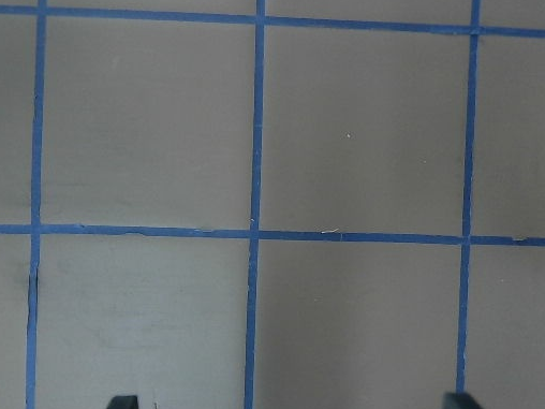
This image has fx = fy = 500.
Operator: Find the distance between the point at (332, 322) and the camera.
Robot: 56 cm
Operator: In this photo, does the point at (539, 37) lie less than 30 cm from the point the shot was taken from?
Robot: No
Operator: What is the distance between the camera and the point at (46, 83)?
Robot: 54 cm
Operator: Estimate how far from the lens the point at (187, 236) is.
Robot: 55 cm
Operator: How far from the point at (332, 322) is the point at (46, 83)?
Robot: 41 cm
Operator: Checking: how far is the point at (231, 179) from my camera right now?
Robot: 55 cm
Operator: How far is the point at (193, 165) from where the picture was taken?
Robot: 55 cm
Operator: i need the depth for the point at (216, 139)
Robot: 55 cm
